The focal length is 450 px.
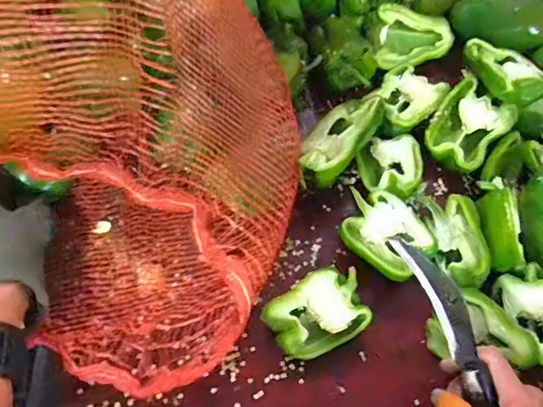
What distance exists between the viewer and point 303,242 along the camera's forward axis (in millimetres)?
457

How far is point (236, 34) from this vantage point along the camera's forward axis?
417mm

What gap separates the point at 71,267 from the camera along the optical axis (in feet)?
1.455

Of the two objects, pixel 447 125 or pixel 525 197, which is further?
pixel 447 125

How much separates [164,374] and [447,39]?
0.512m

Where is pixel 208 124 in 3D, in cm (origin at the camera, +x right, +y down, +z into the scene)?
(-5.9, -7.4, 42.3)

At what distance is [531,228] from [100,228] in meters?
0.425

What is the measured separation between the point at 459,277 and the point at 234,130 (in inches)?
9.80

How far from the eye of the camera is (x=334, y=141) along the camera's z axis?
44.9 cm

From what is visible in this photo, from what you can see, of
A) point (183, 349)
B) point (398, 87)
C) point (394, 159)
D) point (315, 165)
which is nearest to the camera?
point (183, 349)

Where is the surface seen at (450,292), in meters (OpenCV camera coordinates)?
(0.138, 0.068, 0.340)

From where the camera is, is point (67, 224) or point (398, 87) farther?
point (398, 87)

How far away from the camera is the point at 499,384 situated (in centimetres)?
33.2

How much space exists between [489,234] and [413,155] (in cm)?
11.0

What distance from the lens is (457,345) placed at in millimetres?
341

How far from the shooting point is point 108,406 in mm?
385

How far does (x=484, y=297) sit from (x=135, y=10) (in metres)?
0.382

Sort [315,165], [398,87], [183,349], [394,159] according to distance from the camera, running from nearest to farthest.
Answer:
[183,349], [315,165], [394,159], [398,87]

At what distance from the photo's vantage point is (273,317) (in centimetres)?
39.1

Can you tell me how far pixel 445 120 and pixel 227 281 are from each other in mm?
313

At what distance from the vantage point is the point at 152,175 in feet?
1.433

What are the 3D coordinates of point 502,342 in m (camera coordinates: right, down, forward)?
(0.192, 0.116, 0.366)
